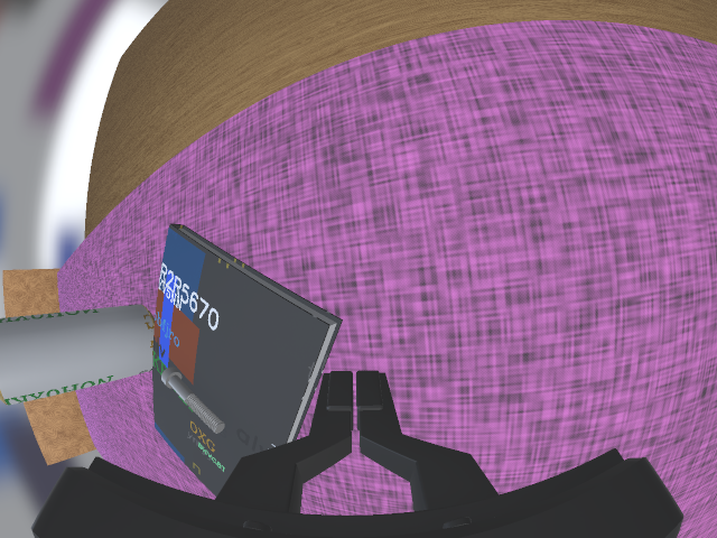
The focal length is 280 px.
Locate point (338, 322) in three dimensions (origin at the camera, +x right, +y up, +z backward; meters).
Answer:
(-0.008, -0.021, -0.108)

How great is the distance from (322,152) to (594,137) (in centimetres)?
10.8

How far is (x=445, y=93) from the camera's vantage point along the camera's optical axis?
0.090 meters

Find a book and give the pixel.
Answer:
(232, 355)

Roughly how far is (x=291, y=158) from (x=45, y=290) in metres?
0.864

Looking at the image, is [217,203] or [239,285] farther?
[217,203]

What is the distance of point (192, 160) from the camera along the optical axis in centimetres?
14.9

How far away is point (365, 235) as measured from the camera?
4.10 inches

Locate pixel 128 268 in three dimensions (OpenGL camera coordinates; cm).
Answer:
(-20.3, 0.0, -19.3)

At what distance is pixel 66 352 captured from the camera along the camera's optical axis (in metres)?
0.099

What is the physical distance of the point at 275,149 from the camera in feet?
0.398

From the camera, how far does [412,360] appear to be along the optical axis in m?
0.098

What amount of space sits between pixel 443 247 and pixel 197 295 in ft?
0.389

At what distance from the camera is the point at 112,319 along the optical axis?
0.454ft

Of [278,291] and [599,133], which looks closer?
[599,133]

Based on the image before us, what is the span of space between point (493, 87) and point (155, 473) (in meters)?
0.455

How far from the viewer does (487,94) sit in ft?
0.274

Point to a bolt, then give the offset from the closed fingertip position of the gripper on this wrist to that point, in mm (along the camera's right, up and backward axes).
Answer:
(175, 381), offset (-105, -27, -43)

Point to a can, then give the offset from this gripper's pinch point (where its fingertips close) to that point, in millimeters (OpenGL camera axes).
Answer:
(73, 350), offset (-169, -11, -15)
